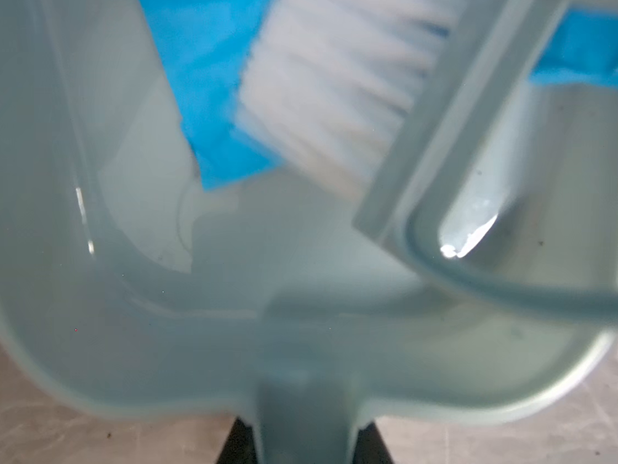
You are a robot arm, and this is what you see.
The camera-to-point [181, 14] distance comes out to 7 centimetres.
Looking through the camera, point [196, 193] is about 9 centimetres away.
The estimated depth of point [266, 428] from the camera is 8 centimetres.
